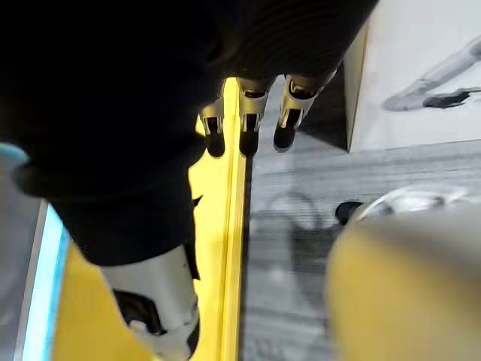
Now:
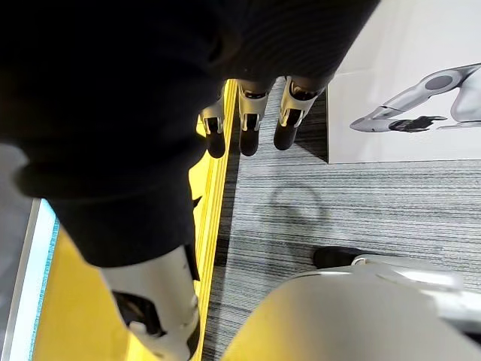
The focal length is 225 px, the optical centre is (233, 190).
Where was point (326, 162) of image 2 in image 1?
[346, 152]
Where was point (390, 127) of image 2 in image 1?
[424, 103]
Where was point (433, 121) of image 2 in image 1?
[470, 93]
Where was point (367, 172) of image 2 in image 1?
[391, 158]
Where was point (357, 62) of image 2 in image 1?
[400, 25]
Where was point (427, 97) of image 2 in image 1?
[469, 65]
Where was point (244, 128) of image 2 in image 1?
on the gripper
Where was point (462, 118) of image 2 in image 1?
out of view
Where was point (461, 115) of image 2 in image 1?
out of view
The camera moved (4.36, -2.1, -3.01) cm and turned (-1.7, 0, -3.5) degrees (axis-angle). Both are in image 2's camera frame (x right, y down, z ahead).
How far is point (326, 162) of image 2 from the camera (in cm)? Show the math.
In image 1: (346, 152)
Lens distortion: small
With the camera's turn undone = (346, 152) rotated by (1.7, 0, 3.5) degrees = (349, 152)
Shift in x = 349 - 326 = 23 px
Pixels from centre = 349 - 233 = 116 px
Depth = (focal length × move right - pixels from centre × move ahead) / shift = (225 × 4.36 - 116 × (-3.01)) / 23 = (981 - (-349.16)) / 23 = 1330.16 / 23 = 57.8 cm
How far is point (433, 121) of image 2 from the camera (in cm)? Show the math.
In image 1: (470, 93)
Lens distortion: too large to triangulate
Depth by eye ≈ 33.6 cm
